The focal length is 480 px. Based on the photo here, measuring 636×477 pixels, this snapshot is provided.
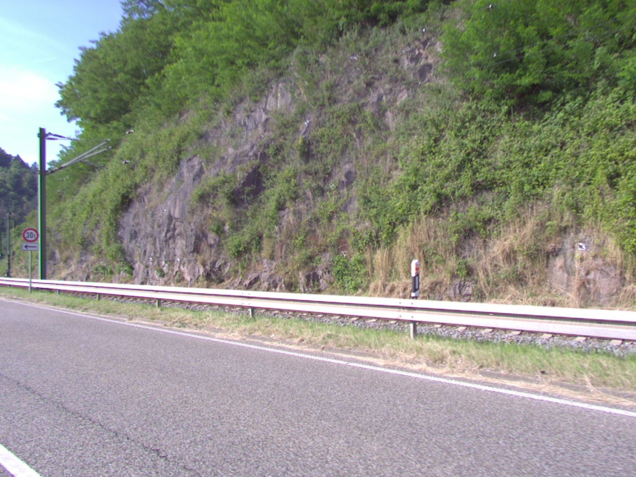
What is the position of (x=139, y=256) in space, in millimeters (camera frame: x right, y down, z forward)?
(-10886, 1096, 30505)

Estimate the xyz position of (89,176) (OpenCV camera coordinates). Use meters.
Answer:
(-20.52, -5.38, 45.26)

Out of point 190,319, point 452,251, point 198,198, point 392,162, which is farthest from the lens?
point 198,198

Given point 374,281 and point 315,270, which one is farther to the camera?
point 315,270

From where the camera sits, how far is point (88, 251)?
123 feet

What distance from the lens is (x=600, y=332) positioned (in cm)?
532

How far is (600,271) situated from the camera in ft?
41.6

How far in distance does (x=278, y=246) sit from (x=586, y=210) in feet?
41.3

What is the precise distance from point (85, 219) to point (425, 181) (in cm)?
3015

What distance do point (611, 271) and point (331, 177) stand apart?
1208cm

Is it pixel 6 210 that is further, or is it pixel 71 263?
pixel 6 210

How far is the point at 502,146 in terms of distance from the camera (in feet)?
51.0

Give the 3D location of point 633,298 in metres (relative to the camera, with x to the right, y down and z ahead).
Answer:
(8.16, 1.50, 11.99)

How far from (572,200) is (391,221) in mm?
6202

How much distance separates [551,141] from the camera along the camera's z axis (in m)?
14.7

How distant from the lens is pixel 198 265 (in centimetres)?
2557

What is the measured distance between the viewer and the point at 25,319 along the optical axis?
1308cm

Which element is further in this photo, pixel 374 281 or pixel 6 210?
pixel 6 210

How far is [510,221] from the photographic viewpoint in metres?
14.9

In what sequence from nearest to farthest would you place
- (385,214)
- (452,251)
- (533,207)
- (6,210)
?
(533,207), (452,251), (385,214), (6,210)

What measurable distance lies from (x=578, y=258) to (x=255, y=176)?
50.4 feet

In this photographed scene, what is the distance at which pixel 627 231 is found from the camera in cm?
1226

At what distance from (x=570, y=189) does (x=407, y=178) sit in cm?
555
